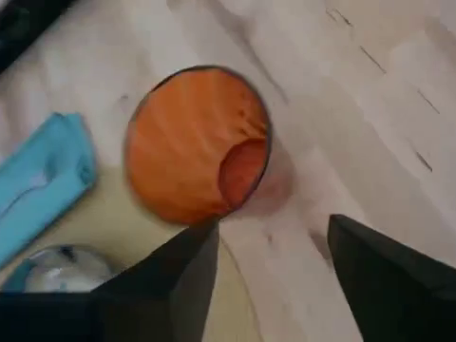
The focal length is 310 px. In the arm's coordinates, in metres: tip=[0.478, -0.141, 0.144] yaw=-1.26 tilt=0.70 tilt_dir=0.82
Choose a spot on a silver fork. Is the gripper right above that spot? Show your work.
Silver fork: at (40, 180)
Spot straight below the gripper: (327, 237)
Offset right in the image ≈ -0.305 m
Offset up in the image ≈ 0.063 m
Image right, in the arm's axes = (cos(yaw), sin(yaw)) = (cos(-1.26), sin(-1.26)) = (0.306, -0.952)
Image up, in the arm's axes = (-sin(yaw), cos(yaw)) = (0.952, 0.306)
Move = offset right × image right + offset up × image up = -0.305 × (0.306, -0.952) + 0.063 × (0.952, 0.306) = (-0.033, 0.310) m
Goal = tip + move = (0.478, -0.141) + (-0.033, 0.310) = (0.445, 0.169) m
Length of the move = √((-0.033)² + 0.310²) = 0.312 m
Lined up (within 0.02 m)? 0.312 ≥ 0.02, so no
